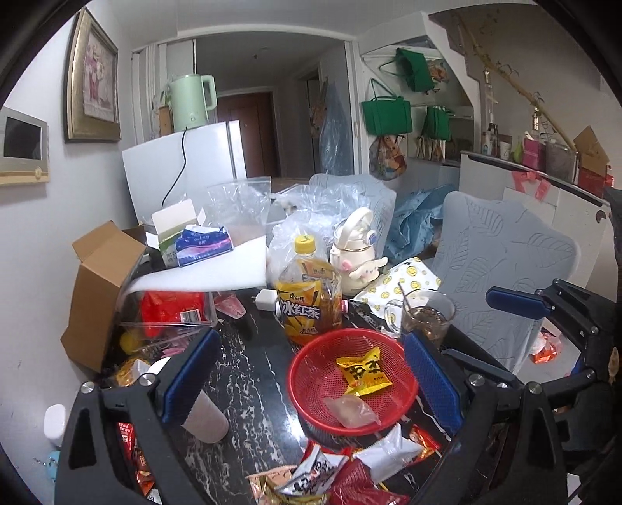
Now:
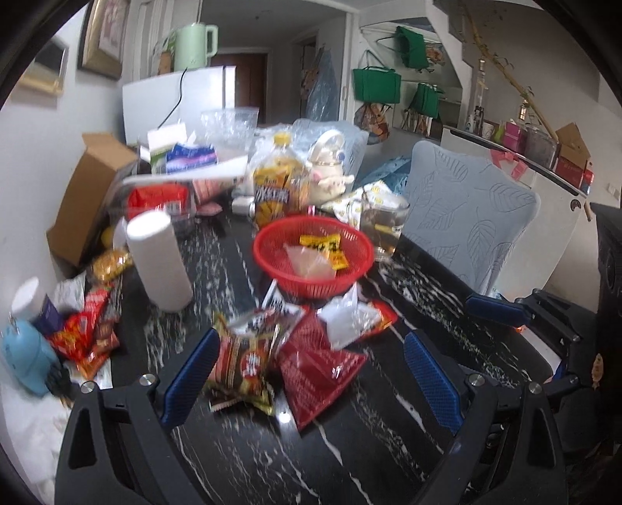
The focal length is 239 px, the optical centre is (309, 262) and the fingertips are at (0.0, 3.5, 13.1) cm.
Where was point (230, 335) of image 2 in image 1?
[278, 497]
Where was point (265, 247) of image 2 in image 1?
[300, 382]
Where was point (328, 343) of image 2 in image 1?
[371, 482]
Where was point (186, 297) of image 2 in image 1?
[221, 430]
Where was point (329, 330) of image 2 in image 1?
[372, 472]
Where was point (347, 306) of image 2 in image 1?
[391, 452]
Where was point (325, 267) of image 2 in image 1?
[369, 416]
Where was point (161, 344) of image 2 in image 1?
[206, 478]
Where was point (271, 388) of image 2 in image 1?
out of view
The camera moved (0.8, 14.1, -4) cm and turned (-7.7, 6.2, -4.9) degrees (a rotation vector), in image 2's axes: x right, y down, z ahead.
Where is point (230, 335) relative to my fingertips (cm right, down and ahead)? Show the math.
Match in image 1: (278, 497)
Lens distortion: too large to triangulate
Depth by eye ≈ 21.5 cm
Right of the camera ≈ -7.6 cm
Down from the camera ≈ 7.0 cm
Offset = (right, down, depth) - fingertips = (-7.6, 7.0, 21.5) - (0.0, 3.5, 13.1) = (-7.6, 3.5, 8.4) cm
Is that point where the fingertips would close? no
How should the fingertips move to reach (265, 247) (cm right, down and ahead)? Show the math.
Match in image 1: (300, 382)
Lens distortion: too large to triangulate
Depth by eye ≈ 36.9 cm
Right of the camera = (x - centre x) * depth / focal length = (265 - 309) * 36.9 / 239 = -6.8 cm
Down from the camera = (y - centre y) * depth / focal length = (247 - 262) * 36.9 / 239 = -2.3 cm
Offset = (right, down, depth) - fingertips = (-6.8, -2.3, 36.9) - (0.0, 3.5, 13.1) = (-6.8, -5.8, 23.8) cm
Is that point where the fingertips would close? no
